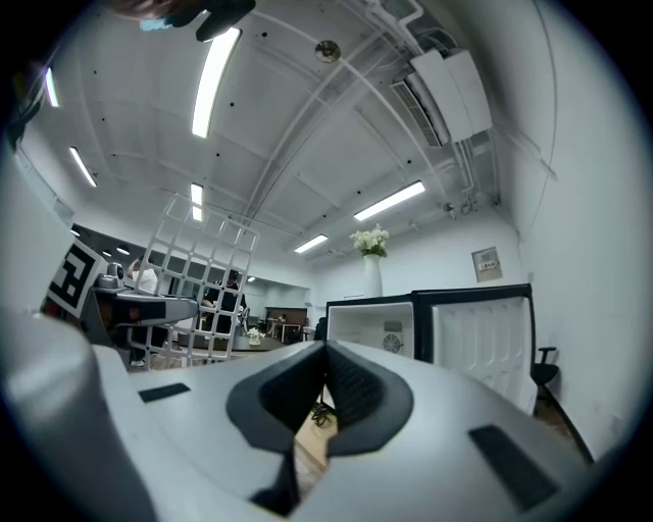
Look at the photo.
From the camera, how far is point (x=411, y=212)?
Seen from the camera, point (x=411, y=212) lies at a depth of 2.92m.
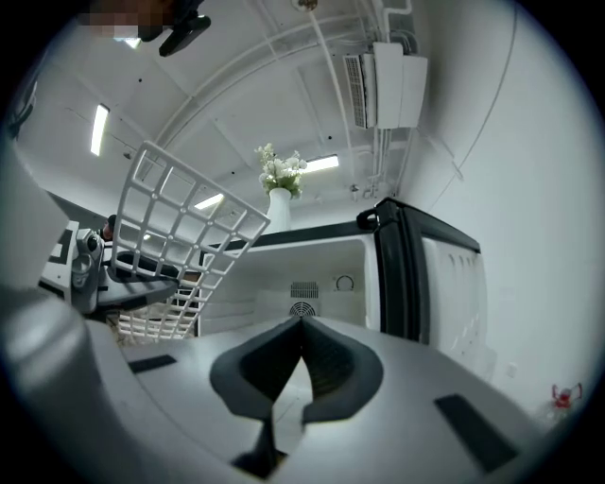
From the camera, how far is the shelf at (x=188, y=227)?
Seen from the camera, the shelf at (x=188, y=227) lies at a depth of 3.63m.
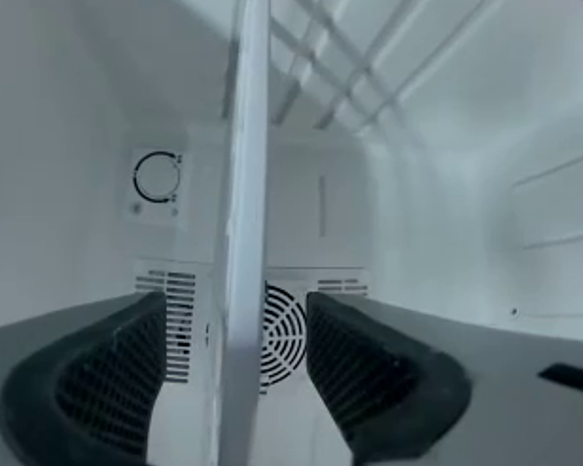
From the camera, how far is the round vent at (x=282, y=328)?
Seen from the camera, the round vent at (x=282, y=328) lies at a depth of 0.22m.
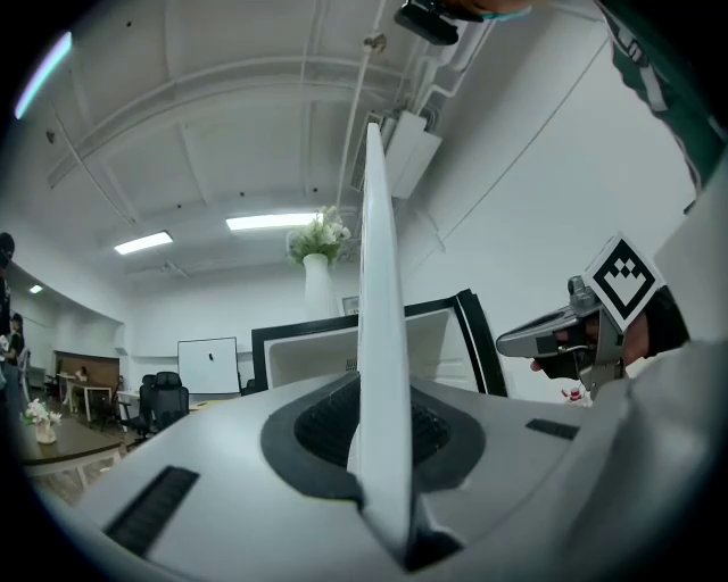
From the camera, how far is point (x=461, y=368)?
Seen from the camera, point (x=461, y=368) lies at a depth of 0.32m.
